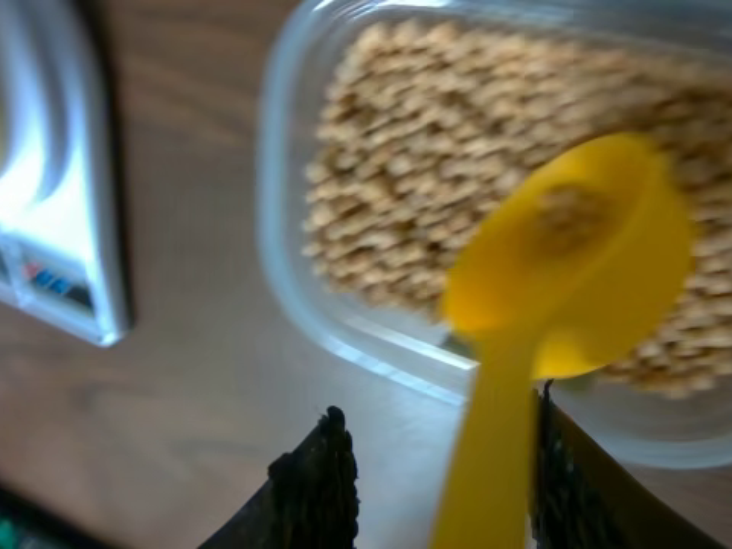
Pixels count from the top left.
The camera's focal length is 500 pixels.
### remaining gripper advance to the scale located at [28, 235] in cm? Reply in plain English.
20.0 cm ahead.

### Lateral offset, tool tip to the scale located at [28, 235] in cm? Reply in plain English.
Looks like 23.6 cm left.

